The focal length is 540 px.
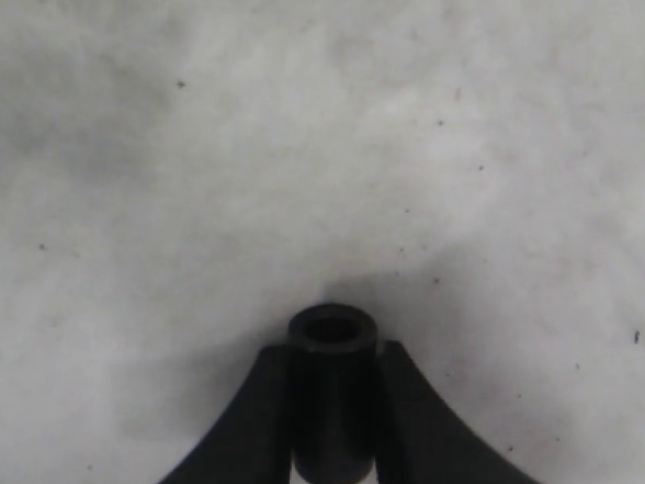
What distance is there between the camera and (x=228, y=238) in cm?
11.0

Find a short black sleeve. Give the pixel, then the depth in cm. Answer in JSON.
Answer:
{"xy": [334, 419], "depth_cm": 10.5}

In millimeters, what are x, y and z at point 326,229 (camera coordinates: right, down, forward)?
(1, -2, 110)

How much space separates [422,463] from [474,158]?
5.9cm

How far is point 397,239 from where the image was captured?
0.369 feet

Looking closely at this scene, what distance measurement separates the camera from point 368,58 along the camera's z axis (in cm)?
9.7

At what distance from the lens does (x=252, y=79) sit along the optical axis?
0.318 ft

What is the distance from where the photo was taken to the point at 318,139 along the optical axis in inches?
4.03

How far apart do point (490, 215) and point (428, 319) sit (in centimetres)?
2.7

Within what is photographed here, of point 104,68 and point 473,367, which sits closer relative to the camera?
point 104,68

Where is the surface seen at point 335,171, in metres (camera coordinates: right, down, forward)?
(0.002, -0.014, 0.105)

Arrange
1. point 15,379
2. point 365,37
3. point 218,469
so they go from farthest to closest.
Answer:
1. point 15,379
2. point 365,37
3. point 218,469

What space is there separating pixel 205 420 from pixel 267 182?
6.0cm

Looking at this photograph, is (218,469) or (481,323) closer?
(218,469)

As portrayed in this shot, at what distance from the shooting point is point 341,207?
0.356 ft

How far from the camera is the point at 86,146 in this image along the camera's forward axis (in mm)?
100

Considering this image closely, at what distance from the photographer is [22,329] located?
11.5cm

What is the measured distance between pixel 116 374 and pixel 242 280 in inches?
1.43
